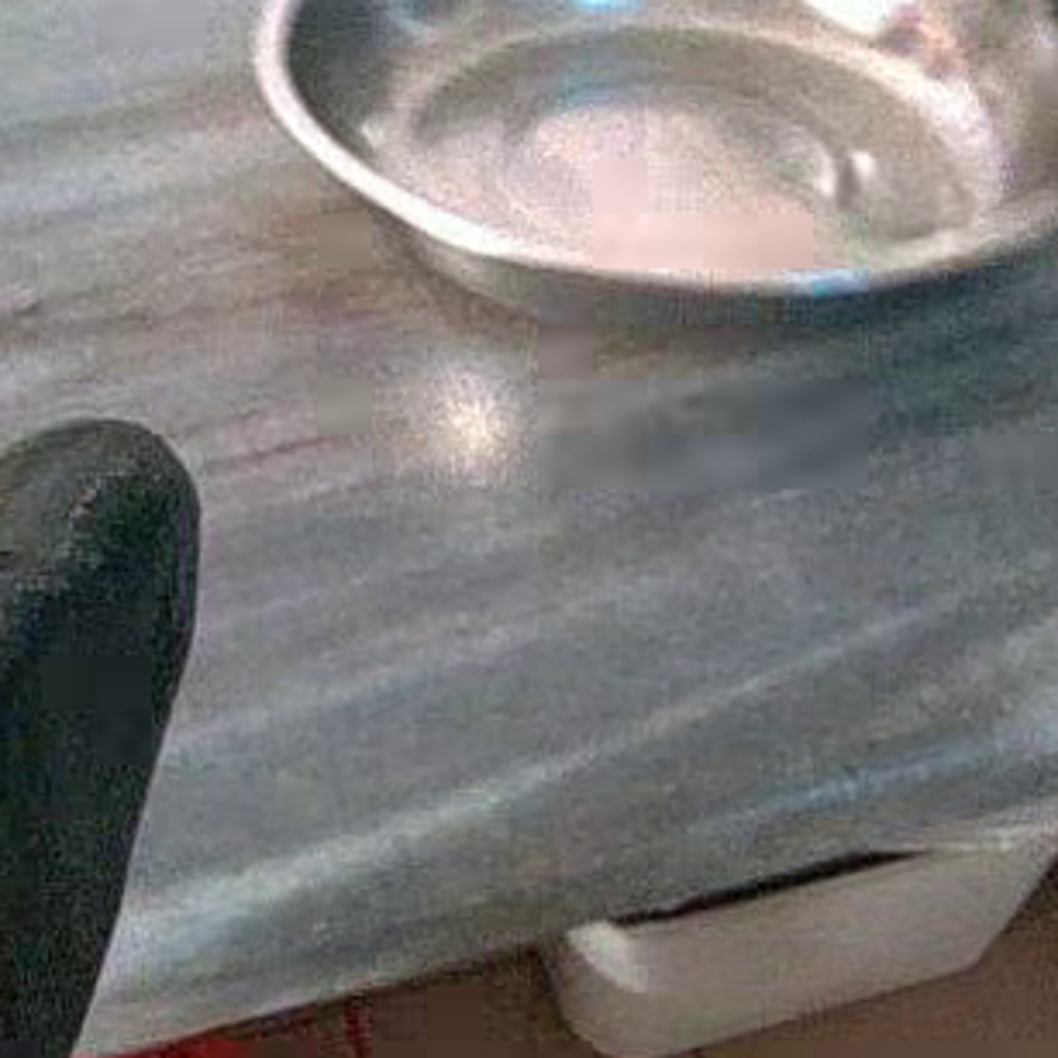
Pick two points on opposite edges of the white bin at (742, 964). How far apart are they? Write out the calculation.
True size ≈ 27.2 cm
Opposite edges: (558, 1004), (1020, 904)
Size in the image = √((1020 − 558)² + (1004 − 904)²) = 473 px
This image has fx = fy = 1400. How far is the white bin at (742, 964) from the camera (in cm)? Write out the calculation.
Distance = focal length × true size / size in the image = 1400 × 27.2 / 473 = 80.5 cm
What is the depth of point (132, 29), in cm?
29.9
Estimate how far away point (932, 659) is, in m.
0.179
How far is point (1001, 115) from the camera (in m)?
0.277
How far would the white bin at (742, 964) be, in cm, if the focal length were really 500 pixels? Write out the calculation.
Distance = focal length × true size / size in the image = 500 × 27.2 / 473 = 28.8 cm
